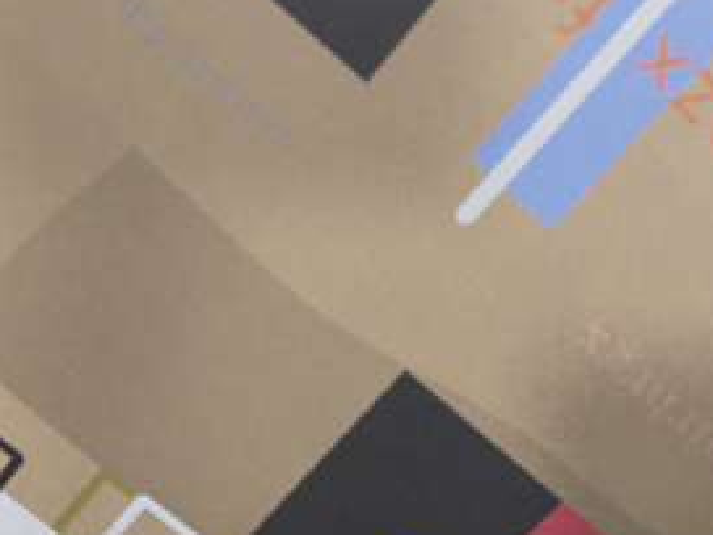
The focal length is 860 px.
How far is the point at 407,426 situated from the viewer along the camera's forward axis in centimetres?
12.3

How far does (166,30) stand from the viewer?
116 mm

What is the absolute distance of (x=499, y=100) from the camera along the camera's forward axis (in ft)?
0.35

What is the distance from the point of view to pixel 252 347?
126mm

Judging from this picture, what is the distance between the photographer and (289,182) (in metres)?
0.12

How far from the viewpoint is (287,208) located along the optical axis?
0.12 m

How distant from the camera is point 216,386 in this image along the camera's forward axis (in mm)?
129
